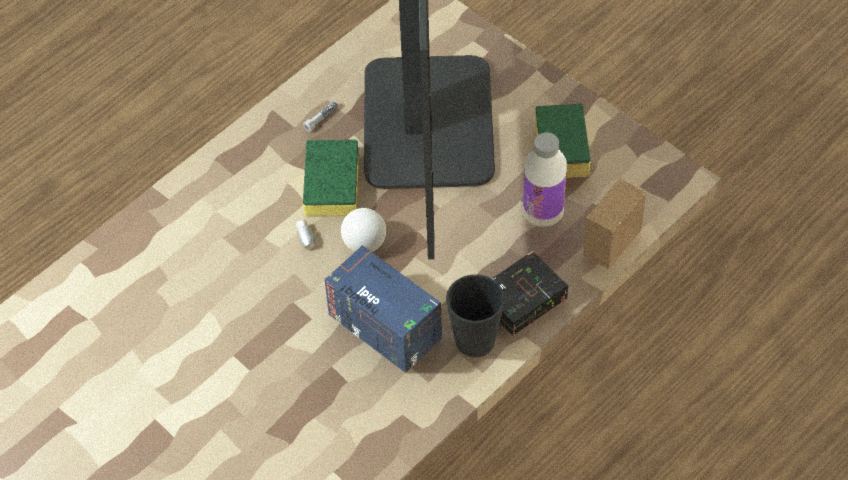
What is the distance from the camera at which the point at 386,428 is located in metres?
2.171

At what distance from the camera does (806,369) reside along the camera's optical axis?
2.907m

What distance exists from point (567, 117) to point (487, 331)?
0.366 meters

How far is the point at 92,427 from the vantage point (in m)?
2.182

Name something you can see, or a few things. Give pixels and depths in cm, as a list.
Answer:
- box (529, 292): 224.5 cm
- bolt (319, 117): 243.6 cm

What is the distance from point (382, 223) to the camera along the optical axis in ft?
7.524

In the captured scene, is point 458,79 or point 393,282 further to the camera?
point 458,79

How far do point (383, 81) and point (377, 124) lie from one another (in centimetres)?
7.5

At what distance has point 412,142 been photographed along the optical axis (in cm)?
241.0

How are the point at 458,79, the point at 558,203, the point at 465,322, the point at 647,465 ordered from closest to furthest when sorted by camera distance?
the point at 465,322 < the point at 558,203 < the point at 458,79 < the point at 647,465

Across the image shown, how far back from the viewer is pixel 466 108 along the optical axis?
2.442 m

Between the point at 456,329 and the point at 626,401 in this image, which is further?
the point at 626,401

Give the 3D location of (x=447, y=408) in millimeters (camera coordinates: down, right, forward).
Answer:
(200, 28, 2185)

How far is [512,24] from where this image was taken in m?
3.350

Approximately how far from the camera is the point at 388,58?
2496mm

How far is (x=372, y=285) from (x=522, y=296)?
0.617 feet

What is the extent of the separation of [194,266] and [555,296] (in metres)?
0.457

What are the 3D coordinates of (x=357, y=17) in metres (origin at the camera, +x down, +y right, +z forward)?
(-0.408, -0.122, 3.369)
